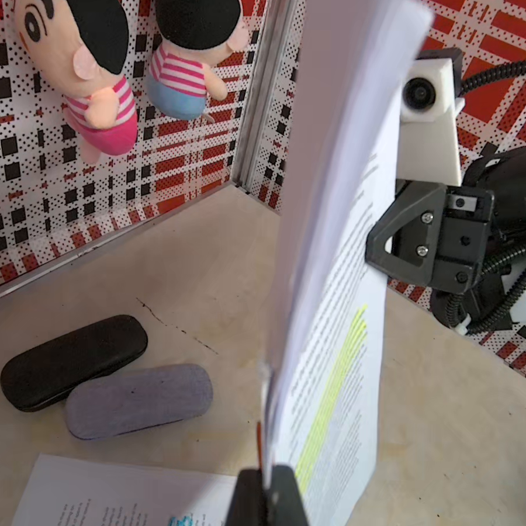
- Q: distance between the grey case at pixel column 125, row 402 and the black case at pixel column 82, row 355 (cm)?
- ~7.8 cm
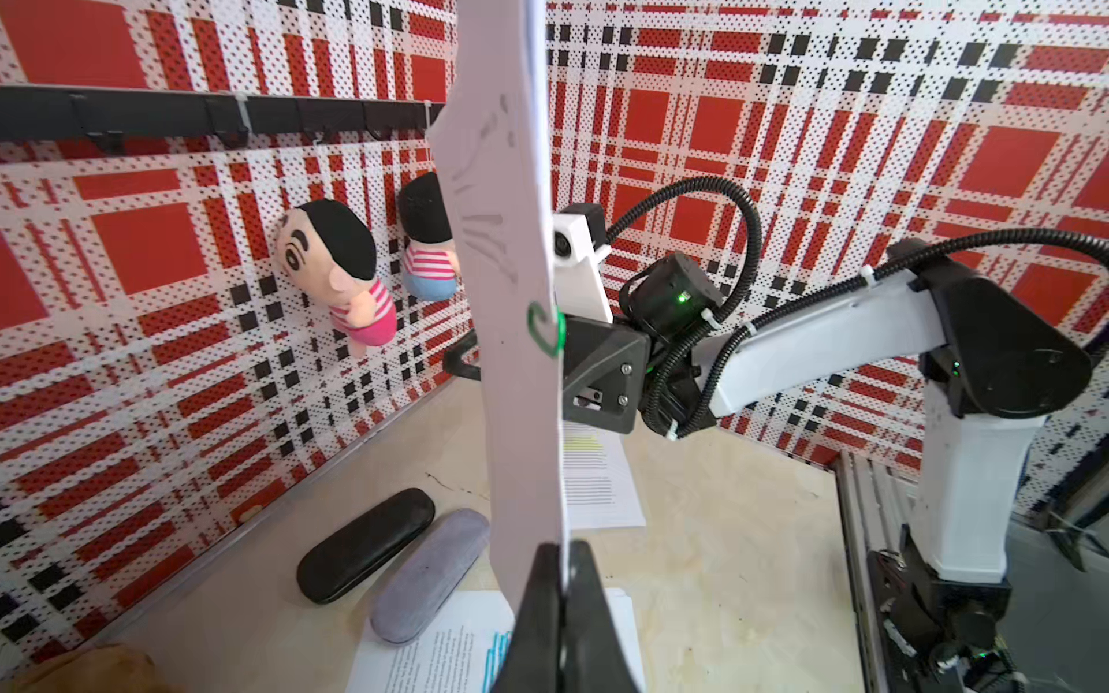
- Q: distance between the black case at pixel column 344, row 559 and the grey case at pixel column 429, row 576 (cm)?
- ~10.3 cm
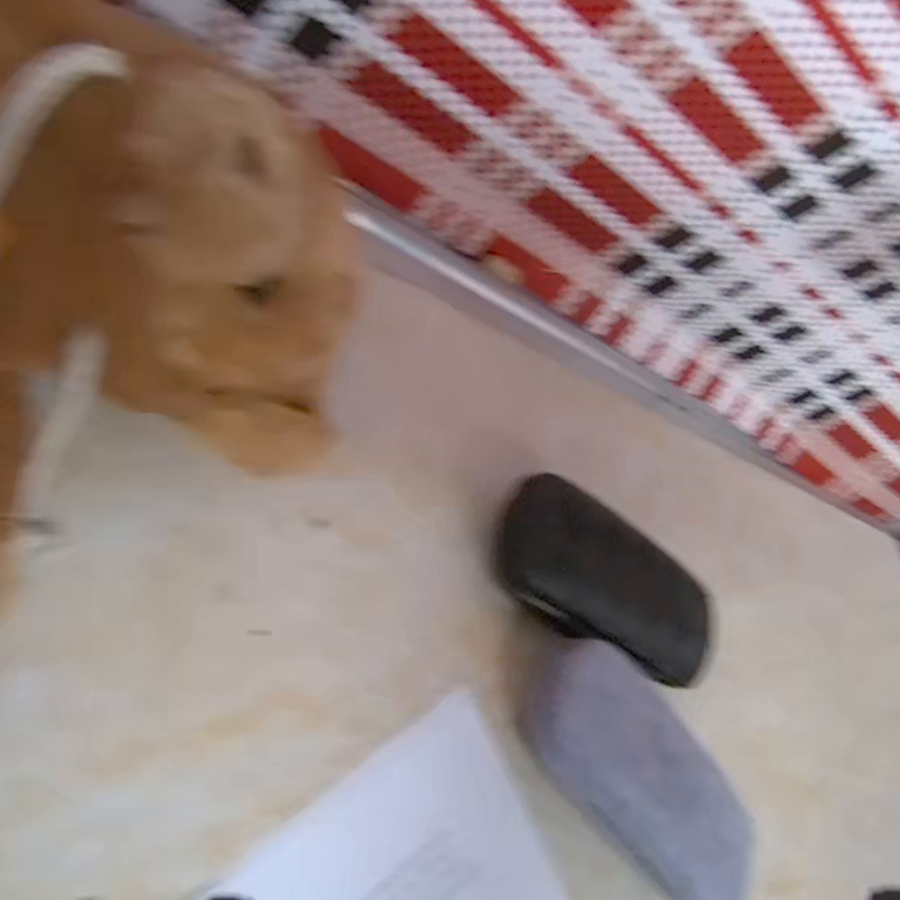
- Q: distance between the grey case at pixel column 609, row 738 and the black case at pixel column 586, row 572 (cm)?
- ~7.4 cm
